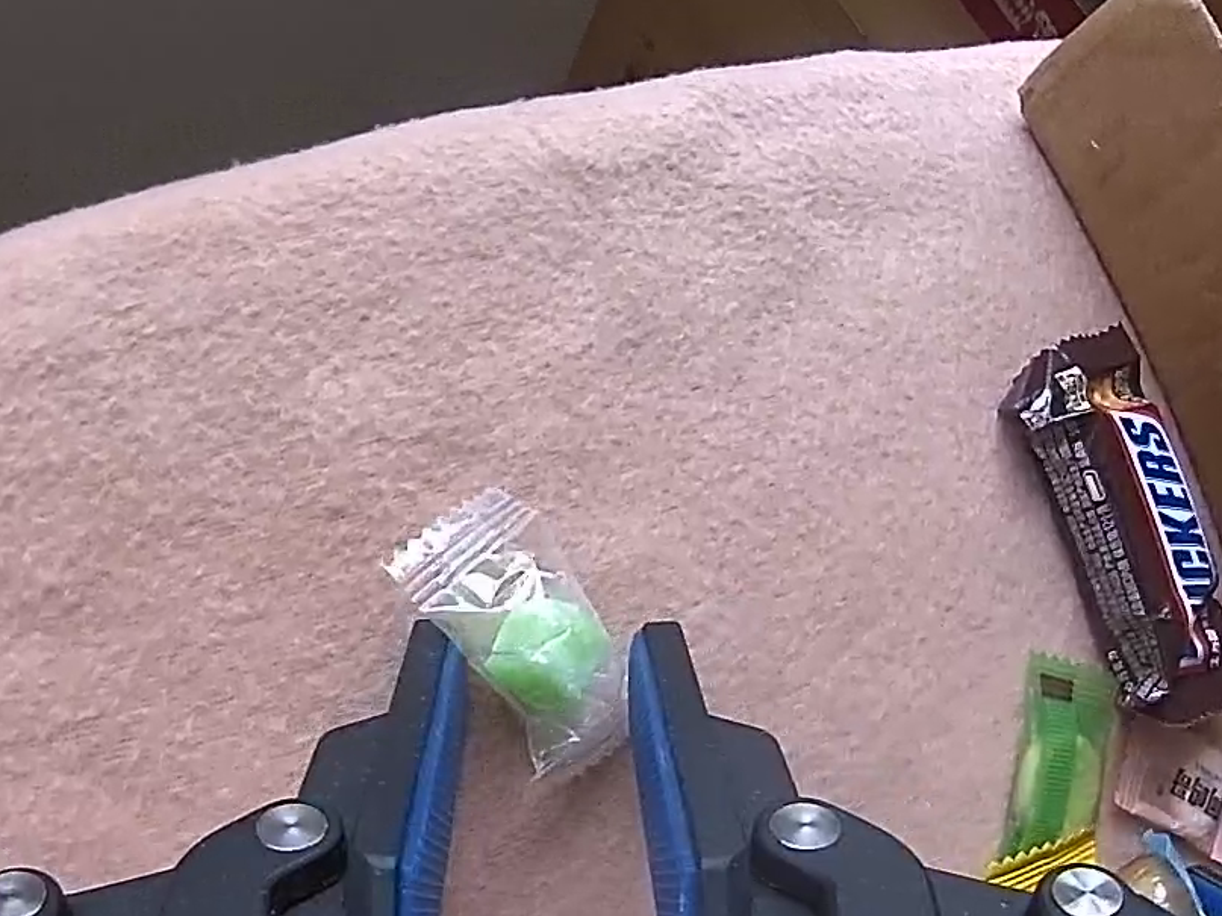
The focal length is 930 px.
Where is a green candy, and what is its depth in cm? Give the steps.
Position in the image: (544, 663)
Edges: (517, 704), (575, 603)
Size in the image = √((575 − 517)² + (704 − 603)²) = 116 px
Actual size ≈ 1.5 cm
Depth = focal length × actual size ÷ size in the image = 930 × 1.5 ÷ 116 = 12.0 cm
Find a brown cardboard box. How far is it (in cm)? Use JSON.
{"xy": [1166, 111], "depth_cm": 15.5}
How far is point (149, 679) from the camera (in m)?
0.114
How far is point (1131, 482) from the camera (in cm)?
14.8
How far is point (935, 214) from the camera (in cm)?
17.8
